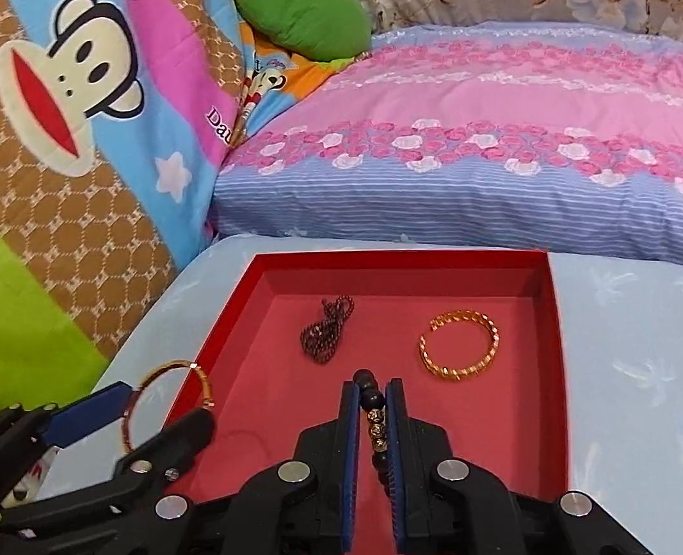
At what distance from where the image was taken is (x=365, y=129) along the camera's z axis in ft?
1.644

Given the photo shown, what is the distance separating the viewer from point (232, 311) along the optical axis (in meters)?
0.306

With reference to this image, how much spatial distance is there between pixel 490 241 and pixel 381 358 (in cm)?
18.3

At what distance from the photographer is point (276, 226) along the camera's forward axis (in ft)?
1.615

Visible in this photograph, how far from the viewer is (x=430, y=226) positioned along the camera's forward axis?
40.5cm

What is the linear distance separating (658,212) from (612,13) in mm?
822

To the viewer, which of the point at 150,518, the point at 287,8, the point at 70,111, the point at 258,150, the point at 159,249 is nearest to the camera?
the point at 150,518

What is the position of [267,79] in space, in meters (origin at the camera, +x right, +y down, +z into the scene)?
(-0.142, -0.364, 0.660)

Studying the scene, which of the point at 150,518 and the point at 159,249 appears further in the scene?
the point at 159,249

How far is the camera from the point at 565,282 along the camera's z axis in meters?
0.290

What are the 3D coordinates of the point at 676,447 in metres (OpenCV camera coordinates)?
(0.210, 0.105, 0.166)

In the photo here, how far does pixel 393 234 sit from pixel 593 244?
0.695 ft

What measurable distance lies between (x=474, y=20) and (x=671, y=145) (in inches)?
29.27

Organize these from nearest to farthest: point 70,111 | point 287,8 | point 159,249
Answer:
point 70,111
point 159,249
point 287,8

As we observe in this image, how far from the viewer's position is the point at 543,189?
1.098 ft

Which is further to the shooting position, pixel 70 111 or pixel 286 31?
pixel 286 31

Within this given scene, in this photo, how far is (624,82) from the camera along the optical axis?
507mm

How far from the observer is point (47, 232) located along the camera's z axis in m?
0.316

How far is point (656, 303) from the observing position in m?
0.245

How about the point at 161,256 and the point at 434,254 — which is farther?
the point at 161,256

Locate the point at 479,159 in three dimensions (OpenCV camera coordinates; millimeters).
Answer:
(145, -127, 393)

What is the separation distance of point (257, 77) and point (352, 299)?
56.4cm

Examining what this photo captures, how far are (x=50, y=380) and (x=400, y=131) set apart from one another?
0.496 metres
